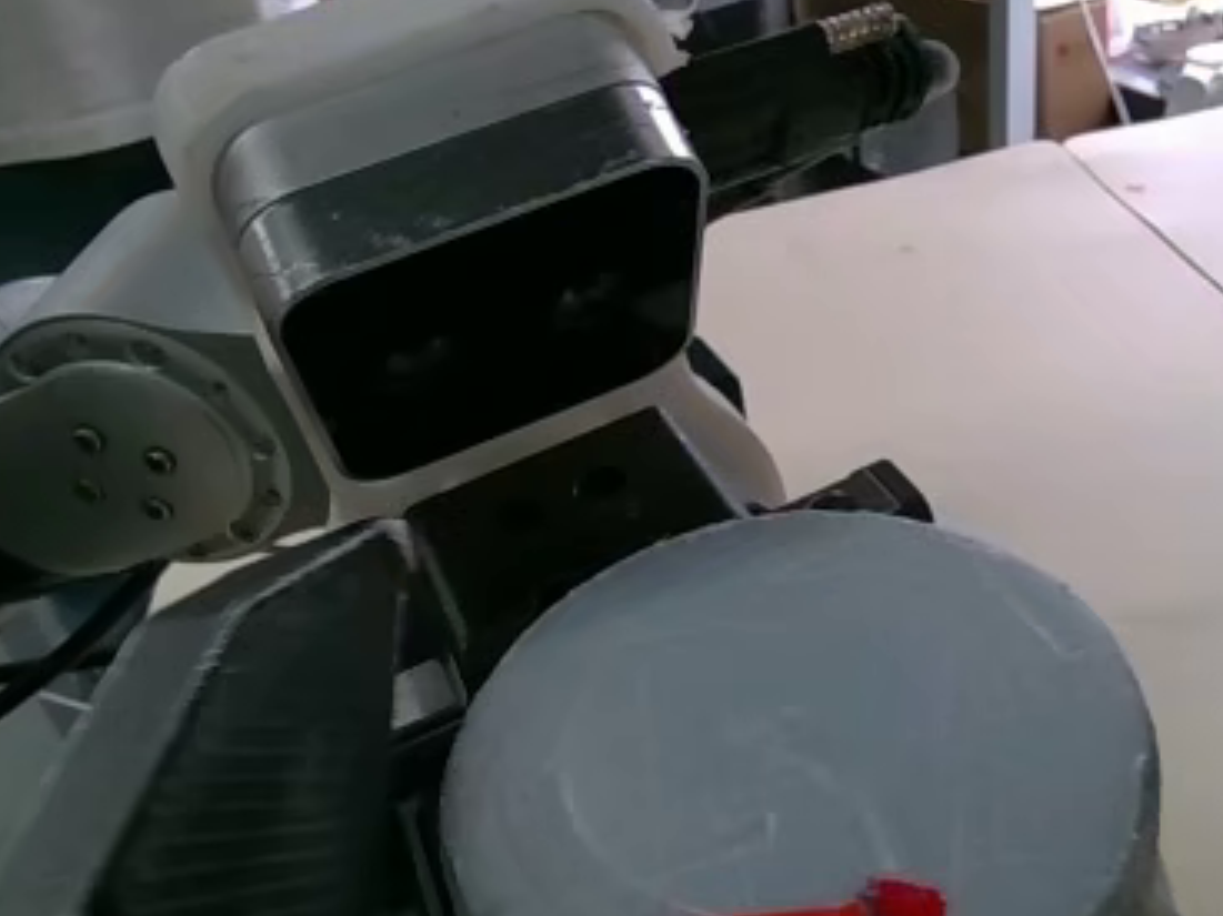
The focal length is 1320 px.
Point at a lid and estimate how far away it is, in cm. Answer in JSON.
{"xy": [801, 791], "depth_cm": 8.8}
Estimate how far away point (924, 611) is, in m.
0.098
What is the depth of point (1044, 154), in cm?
65.0
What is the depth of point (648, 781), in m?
0.090
